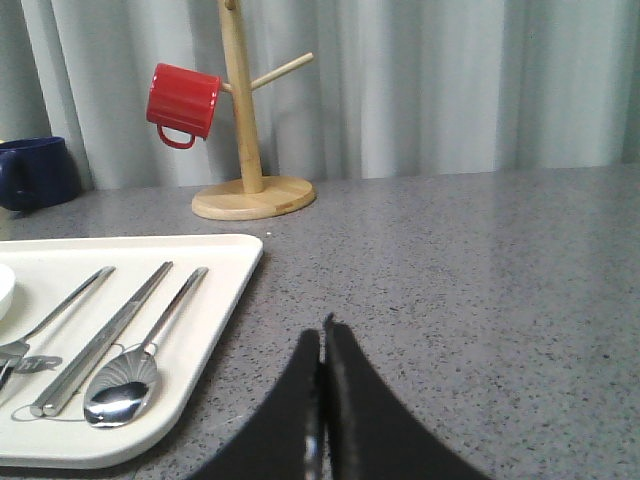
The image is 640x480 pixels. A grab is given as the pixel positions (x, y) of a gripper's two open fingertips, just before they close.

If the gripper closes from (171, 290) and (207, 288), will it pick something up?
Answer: No

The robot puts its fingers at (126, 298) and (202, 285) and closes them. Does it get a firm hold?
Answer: No

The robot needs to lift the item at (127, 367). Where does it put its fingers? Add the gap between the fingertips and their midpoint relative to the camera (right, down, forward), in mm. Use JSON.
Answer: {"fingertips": [[136, 334], [181, 330]], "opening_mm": 29, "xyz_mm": [-104, 69, 326]}

